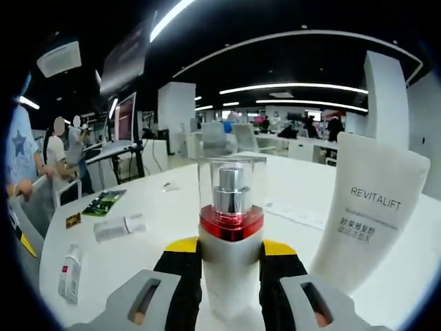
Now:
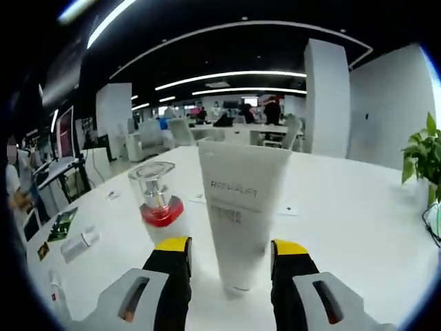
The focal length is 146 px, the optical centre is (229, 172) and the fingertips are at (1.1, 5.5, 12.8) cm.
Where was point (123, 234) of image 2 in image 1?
[175, 229]
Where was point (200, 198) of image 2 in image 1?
[269, 208]
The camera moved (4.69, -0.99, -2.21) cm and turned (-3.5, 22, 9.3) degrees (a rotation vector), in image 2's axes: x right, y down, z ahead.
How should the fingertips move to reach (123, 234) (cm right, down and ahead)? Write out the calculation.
Same point in image 1: (175, 229)
Lens distortion: too large to triangulate
Depth ≈ 23.0 cm
Right of the camera ≈ -22.6 cm
Down from the camera ≈ 13.0 cm
Offset = (right, down, depth) − fingertips = (-22.6, 13.0, 23.0) − (1.1, 5.5, 12.8) = (-23.7, 7.5, 10.2) cm
If I closed now, would that point be between the fingertips? no
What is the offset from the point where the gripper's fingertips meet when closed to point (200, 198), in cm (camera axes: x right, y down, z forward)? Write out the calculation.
Same point in image 1: (269, 208)
Lens distortion: too large to triangulate
Depth ≈ 37.4 cm
Right of the camera ≈ -7.7 cm
Down from the camera ≈ 6.8 cm
Offset = (right, down, depth) − fingertips = (-7.7, 6.8, 37.4) − (1.1, 5.5, 12.8) = (-8.8, 1.3, 24.6) cm
If I closed now, would that point be between the fingertips? no
